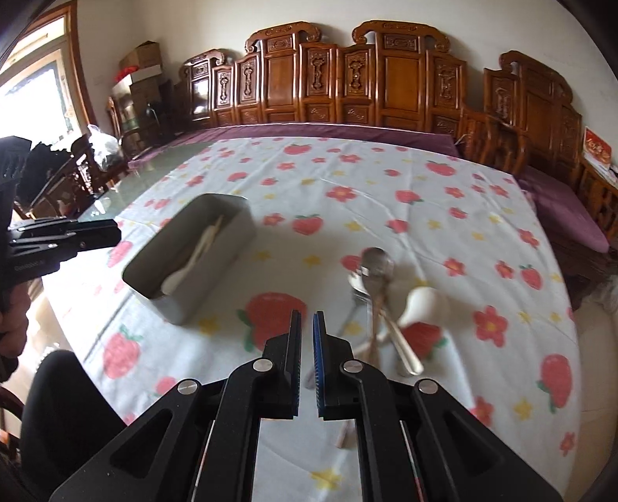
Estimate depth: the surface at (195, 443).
49 millimetres.
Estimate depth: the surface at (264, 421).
181 millimetres.
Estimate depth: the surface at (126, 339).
247 millimetres.
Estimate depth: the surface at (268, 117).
1350 millimetres.
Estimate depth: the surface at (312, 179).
487 millimetres.
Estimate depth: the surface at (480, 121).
590 millimetres.
